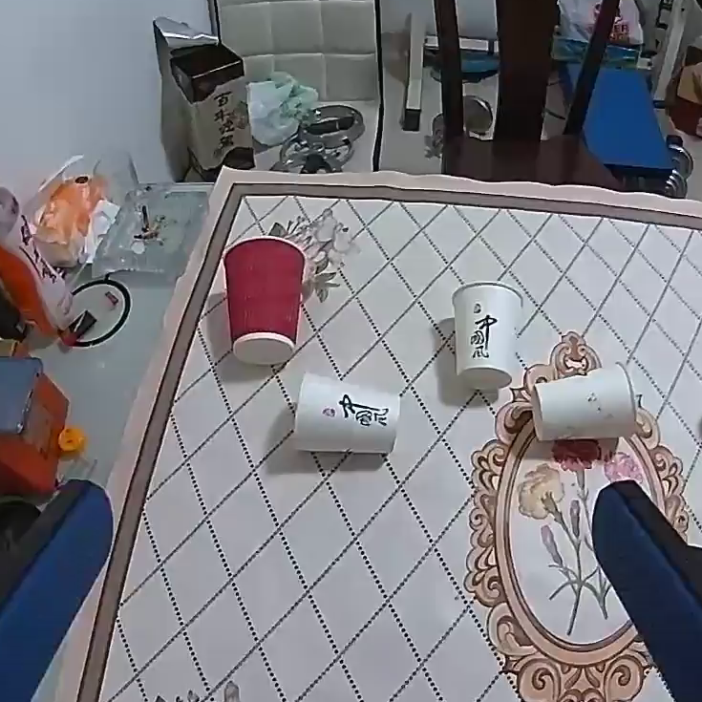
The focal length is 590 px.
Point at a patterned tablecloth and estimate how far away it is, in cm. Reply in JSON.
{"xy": [344, 620], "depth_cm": 44.2}
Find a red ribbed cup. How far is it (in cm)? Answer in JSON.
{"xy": [262, 301], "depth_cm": 57.1}
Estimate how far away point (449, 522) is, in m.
0.489
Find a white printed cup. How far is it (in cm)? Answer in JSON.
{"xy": [485, 336], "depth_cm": 53.6}
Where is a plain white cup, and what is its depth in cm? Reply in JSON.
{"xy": [584, 399], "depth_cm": 48.7}
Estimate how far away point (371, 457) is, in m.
0.533
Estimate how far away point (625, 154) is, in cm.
154.6
